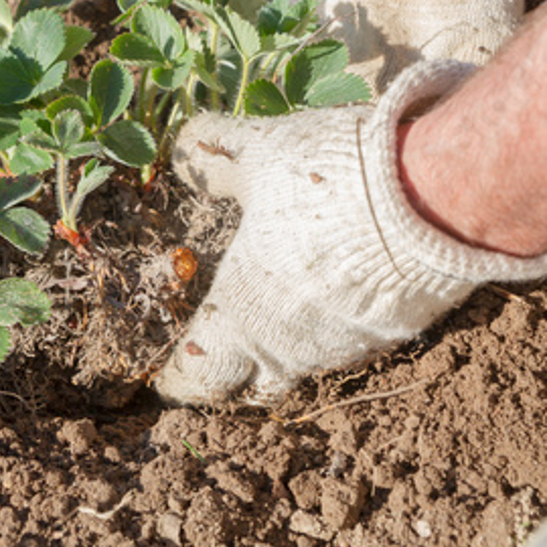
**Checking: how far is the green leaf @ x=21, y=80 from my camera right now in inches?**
About 25.6 inches

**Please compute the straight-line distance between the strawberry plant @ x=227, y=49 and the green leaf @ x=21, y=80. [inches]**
About 4.4 inches

